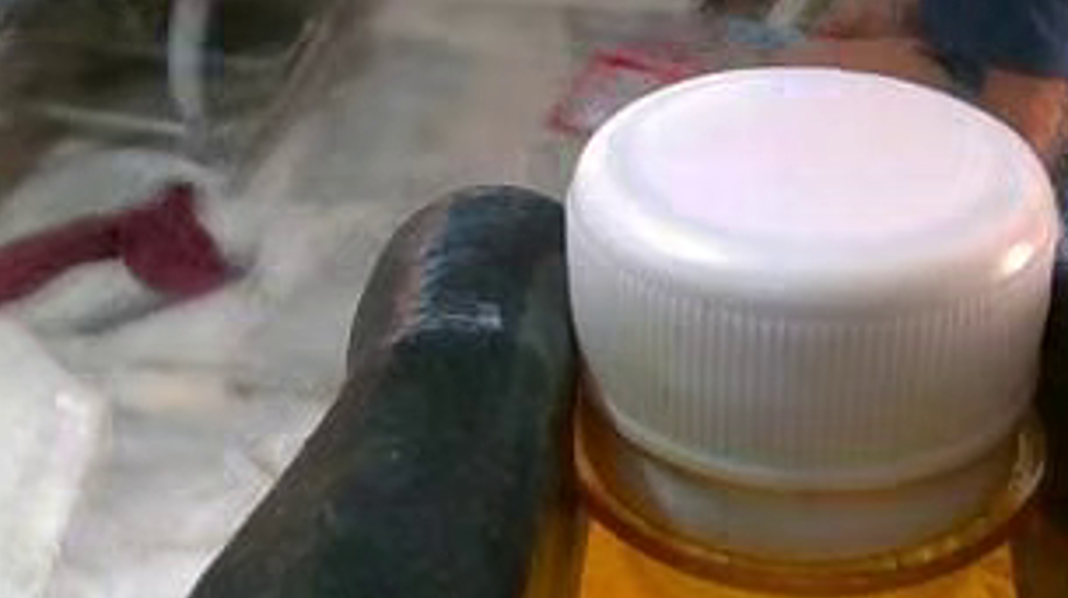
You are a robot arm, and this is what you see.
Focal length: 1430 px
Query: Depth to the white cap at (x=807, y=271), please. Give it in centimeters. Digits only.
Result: 7.1
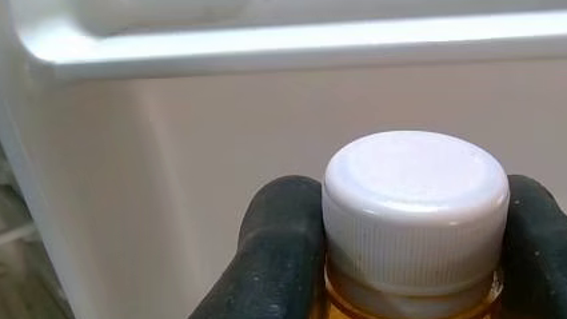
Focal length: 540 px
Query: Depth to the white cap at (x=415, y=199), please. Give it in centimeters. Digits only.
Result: 7.4
